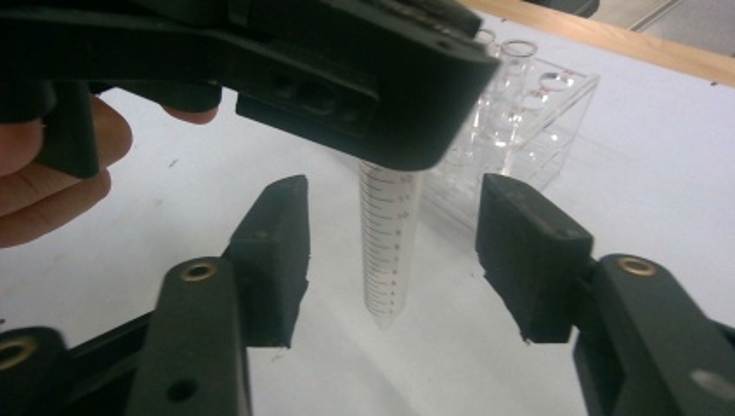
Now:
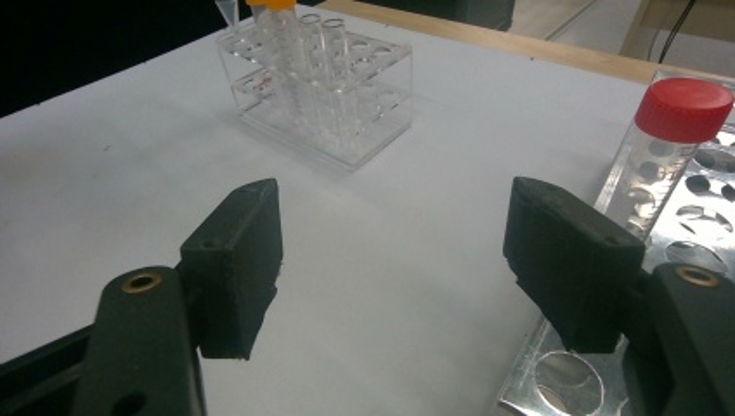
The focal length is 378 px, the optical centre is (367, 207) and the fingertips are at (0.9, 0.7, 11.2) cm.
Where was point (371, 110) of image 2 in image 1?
[525, 158]
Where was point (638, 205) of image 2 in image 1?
out of view
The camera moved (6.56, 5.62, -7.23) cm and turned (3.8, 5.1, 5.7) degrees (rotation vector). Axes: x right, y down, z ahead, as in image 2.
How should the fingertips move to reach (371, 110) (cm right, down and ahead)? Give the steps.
In image 1: (525, 158)
Lens distortion: small
With the camera's turn undone = (525, 158) rotated by (-3.8, -5.1, -5.7) degrees = (482, 171)
Parallax in x = 482 − 371 = 111 px
Pixels from centre = 482 − 367 = 115 px
Depth = (focal length × move right − pixels from centre × move ahead) / parallax = (378 × 6.56 − 115 × (-7.23)) / 111 = (2479.68 − (-831.45)) / 111 = 3311.13 / 111 = 29.8 cm
Right of the camera = (x − centre x) × depth / focal length = (371 − 367) × 29.8 / 378 = 0.3 cm
Down from the camera = (y − centre y) × depth / focal length = (110 − 207) × 29.8 / 378 = -7.6 cm
Offset = (right, down, depth) − fingertips = (0.3, -7.6, 29.8) − (0.9, 0.7, 11.2) = (-0.6, -8.3, 18.6) cm
Between the fingers? no
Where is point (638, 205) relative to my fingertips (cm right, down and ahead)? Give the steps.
In image 1: out of view, so can't triangulate
Estimated depth ≈ 13.1 cm
Right of the camera = (x − centre x) × depth / focal length = (638 − 367) × 13.1 / 378 = 9.4 cm
Down from the camera = (y − centre y) × depth / focal length = (205 − 207) × 13.1 / 378 = -0.1 cm
Offset = (right, down, depth) − fingertips = (9.4, -0.1, 13.1) − (0.9, 0.7, 11.2) = (8.5, -0.8, 1.9) cm
Between the fingers? no
